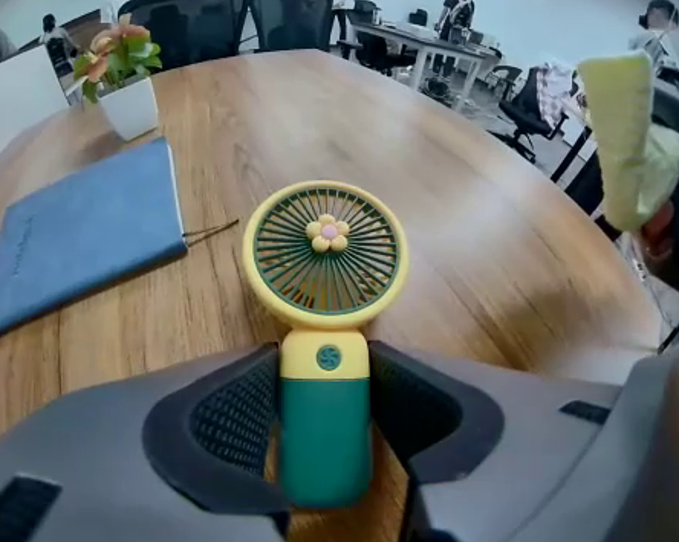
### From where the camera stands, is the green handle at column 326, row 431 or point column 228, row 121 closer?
The green handle at column 326, row 431

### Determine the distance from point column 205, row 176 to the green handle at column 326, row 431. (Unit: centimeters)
20.8cm

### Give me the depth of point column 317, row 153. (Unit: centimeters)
20.9cm

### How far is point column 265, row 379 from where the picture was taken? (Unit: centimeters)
8.5cm

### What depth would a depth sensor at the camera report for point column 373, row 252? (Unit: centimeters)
10.4cm

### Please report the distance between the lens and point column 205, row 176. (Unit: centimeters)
17.7cm

